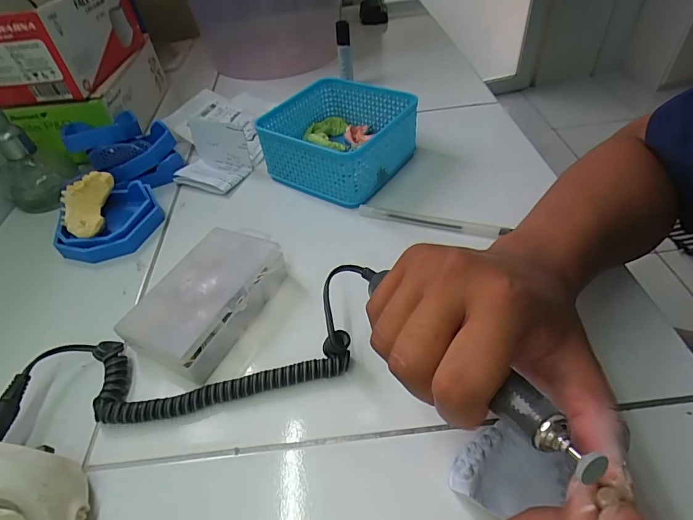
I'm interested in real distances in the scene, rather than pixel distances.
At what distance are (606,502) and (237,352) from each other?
0.238 m

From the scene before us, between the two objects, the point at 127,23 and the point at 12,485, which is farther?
the point at 127,23

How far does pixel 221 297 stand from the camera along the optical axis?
29.3cm

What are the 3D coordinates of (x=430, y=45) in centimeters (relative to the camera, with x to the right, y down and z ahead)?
(18.7, -47.7, 90.2)

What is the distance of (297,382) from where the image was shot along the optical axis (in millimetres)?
275

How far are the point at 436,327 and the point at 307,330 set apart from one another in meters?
0.161

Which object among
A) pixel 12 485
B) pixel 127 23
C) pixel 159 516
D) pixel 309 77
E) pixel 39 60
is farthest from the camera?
pixel 309 77

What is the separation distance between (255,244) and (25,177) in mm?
292

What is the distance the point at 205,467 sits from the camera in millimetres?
250

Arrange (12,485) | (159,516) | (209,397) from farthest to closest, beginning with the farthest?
(209,397) > (159,516) > (12,485)

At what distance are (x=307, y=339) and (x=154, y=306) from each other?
116mm

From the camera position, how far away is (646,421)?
0.247m

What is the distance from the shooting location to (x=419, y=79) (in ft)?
3.061

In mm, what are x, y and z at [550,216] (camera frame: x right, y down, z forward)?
(131, -28, 261)

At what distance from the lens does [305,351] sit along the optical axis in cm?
30.2

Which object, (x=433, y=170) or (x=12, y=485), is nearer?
(x=12, y=485)

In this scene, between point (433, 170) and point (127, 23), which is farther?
point (127, 23)

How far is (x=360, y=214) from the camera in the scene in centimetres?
39.2

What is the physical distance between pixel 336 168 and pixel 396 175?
0.282 feet

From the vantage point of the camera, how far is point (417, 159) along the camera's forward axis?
1.469 feet

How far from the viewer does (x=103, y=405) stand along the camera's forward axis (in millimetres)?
269

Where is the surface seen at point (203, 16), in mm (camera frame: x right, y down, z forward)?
(-237, -403, 670)

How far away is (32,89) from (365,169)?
366mm
